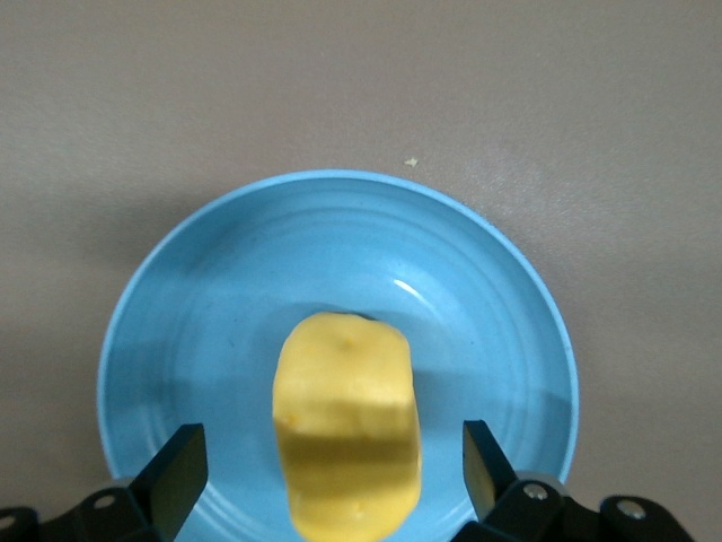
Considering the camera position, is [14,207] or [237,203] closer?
[237,203]

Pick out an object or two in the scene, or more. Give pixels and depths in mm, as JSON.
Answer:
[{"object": "potato", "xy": [344, 424], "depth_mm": 153}]

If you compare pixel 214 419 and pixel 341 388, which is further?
pixel 214 419

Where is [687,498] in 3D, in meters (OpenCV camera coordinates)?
(0.151, 0.105, 0.202)

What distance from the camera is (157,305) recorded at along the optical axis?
180 millimetres

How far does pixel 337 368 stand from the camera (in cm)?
15.5

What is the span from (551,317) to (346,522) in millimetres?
108

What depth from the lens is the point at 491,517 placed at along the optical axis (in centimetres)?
9.3

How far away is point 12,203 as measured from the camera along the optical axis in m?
0.20

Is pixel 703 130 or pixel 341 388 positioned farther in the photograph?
pixel 703 130

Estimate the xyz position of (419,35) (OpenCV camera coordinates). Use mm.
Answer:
(23, -99, 182)

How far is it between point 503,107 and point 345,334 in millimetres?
116

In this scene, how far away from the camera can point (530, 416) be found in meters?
0.18

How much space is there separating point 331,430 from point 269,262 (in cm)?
7.5

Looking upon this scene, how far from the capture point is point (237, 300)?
0.19 meters

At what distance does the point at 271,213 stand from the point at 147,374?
8.8cm

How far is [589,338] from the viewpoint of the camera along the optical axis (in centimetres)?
19.4

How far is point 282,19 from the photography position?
7.19 inches
